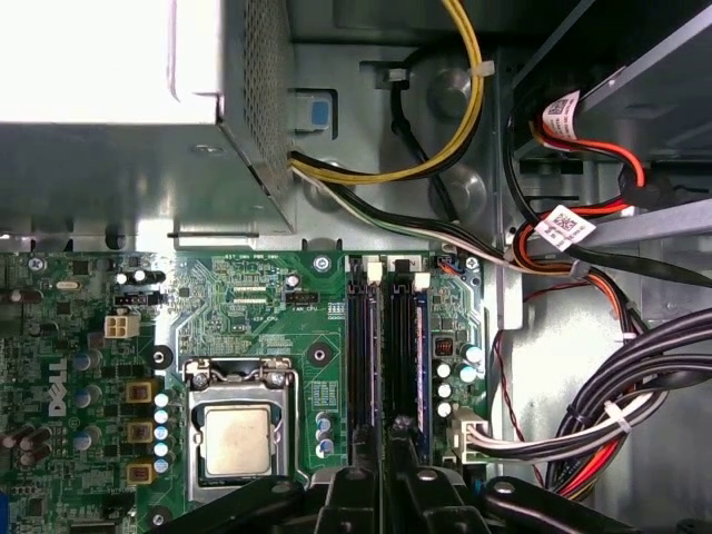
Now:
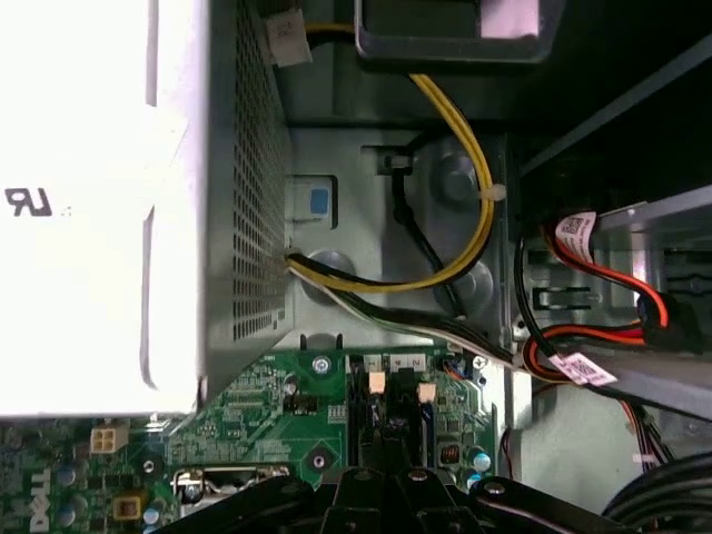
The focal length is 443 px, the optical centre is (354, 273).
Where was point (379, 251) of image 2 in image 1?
[377, 161]
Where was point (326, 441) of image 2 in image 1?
[326, 335]
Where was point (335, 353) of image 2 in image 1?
[335, 253]
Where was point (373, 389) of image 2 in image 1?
[371, 279]
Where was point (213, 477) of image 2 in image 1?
[219, 367]
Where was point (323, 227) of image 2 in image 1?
[323, 138]
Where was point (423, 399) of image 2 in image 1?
[418, 288]
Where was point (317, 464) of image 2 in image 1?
[318, 357]
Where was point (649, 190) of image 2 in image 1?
[627, 56]
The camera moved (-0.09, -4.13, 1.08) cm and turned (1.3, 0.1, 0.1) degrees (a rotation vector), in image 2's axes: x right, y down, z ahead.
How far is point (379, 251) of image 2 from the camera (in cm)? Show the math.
In image 1: (377, 161)
Lens distortion: small
Without the rotation = (377, 161) rotated by (-1.3, -0.1, -0.1) degrees = (376, 172)
Disparity in y = 172 - 251 = -79 px
Pixels from centre = 172 - 273 = -101 px
Depth = (focal length * move down - pixels from centre * move ahead) / disparity = (443 * (-4.13) - (-101) * 1.08) / (-79) = (-1829.59 - (-109.08)) / (-79) = -1720.51 / (-79) = 21.8 cm
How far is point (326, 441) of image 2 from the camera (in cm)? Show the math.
In image 1: (326, 335)
Lens distortion: small
Without the rotation = (326, 335) rotated by (-1.3, -0.1, -0.1) degrees = (325, 345)
Disparity in y = 345 - 441 = -96 px
Pixels from centre = 345 - 273 = 72 px
Depth = (focal length * move down - pixels from centre * move ahead) / disparity = (443 * (-4.13) - 72 * 1.08) / (-96) = (-1829.59 - 77.76) / (-96) = -1907.35 / (-96) = 19.9 cm
